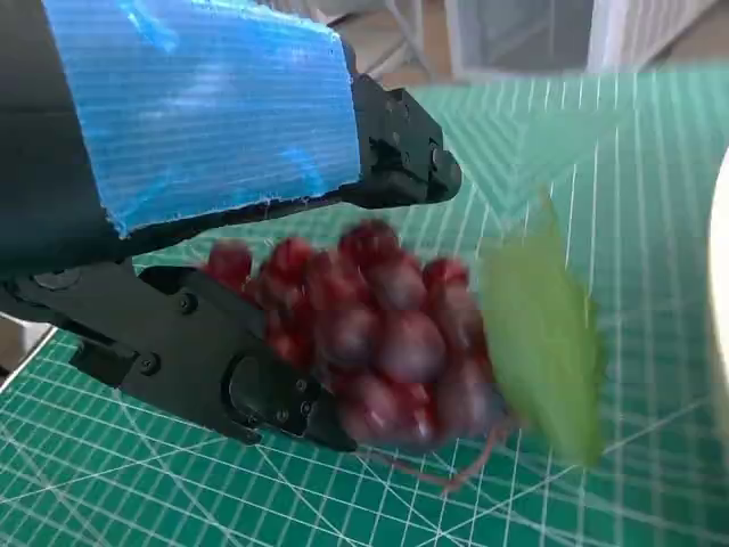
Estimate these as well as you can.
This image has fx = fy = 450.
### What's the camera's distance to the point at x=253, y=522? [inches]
5.9

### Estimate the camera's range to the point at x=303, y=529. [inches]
5.7

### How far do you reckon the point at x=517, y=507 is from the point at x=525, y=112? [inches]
9.6

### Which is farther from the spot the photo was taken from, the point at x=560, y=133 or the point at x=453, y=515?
point at x=560, y=133

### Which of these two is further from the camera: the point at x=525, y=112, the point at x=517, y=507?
point at x=525, y=112

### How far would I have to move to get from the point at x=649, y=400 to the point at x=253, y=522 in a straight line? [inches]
5.4

